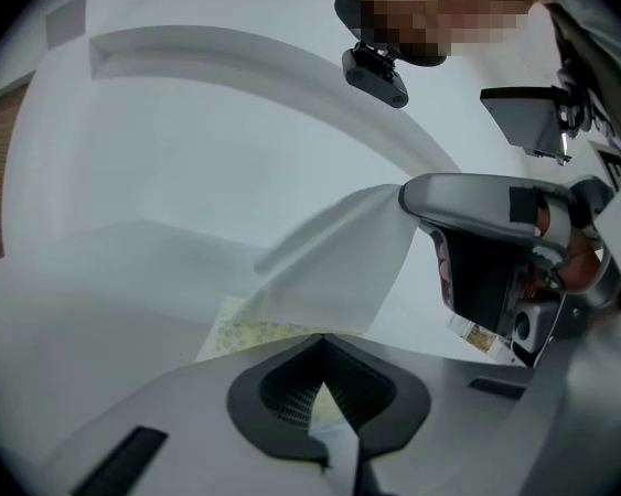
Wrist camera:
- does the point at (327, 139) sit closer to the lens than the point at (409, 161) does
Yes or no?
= yes
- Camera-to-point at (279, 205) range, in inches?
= 26.8
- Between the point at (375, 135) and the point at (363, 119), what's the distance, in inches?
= 3.9
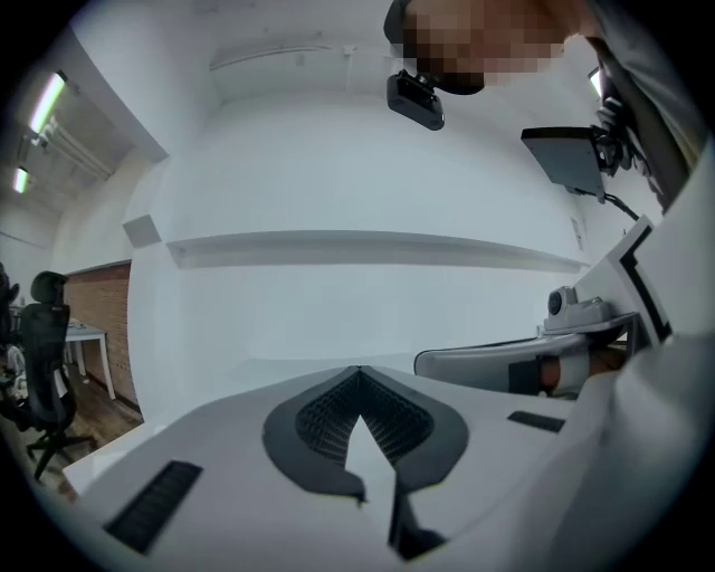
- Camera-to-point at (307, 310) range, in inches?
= 39.5
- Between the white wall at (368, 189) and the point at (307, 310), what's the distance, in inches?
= 33.1
